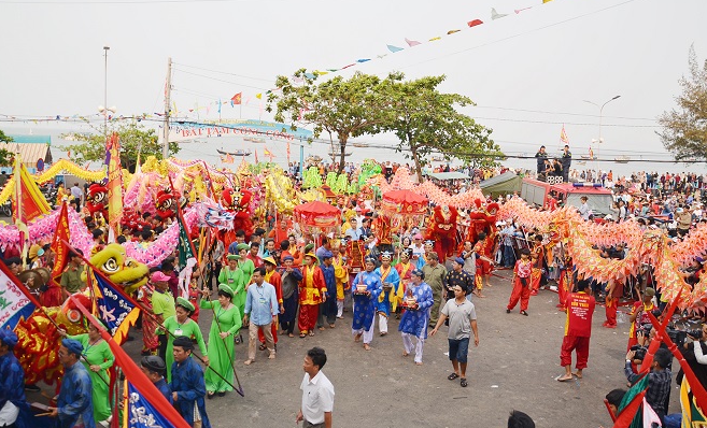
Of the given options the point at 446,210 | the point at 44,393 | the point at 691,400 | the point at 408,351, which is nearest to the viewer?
the point at 691,400

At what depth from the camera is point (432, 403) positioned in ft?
24.5

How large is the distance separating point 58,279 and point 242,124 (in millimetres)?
21894

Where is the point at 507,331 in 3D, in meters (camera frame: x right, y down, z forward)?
(2.80, 2.14, 10.58)

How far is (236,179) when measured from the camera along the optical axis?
68.1 ft

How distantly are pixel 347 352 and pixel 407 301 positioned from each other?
1.42 meters

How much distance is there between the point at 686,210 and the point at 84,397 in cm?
1805

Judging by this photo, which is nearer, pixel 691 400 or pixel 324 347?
pixel 691 400

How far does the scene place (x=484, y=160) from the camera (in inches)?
1096

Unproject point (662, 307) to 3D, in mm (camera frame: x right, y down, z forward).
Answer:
(6072, 1829, 11440)

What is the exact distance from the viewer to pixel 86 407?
5242 mm

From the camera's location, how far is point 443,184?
33.6 meters

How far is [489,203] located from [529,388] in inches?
307

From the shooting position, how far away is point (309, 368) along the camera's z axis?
5.03m

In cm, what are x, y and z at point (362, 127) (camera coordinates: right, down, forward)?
(38, -376, 2531)

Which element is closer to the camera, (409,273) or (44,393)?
(44,393)

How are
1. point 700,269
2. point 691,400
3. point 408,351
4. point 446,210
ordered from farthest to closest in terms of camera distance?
point 446,210
point 700,269
point 408,351
point 691,400

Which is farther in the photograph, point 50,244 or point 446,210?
point 446,210

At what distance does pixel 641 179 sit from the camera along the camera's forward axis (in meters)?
36.5

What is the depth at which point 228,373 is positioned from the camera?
24.7 ft

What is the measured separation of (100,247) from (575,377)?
23.9 ft

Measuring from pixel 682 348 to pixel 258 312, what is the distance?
18.2 ft

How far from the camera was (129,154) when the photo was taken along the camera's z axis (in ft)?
109
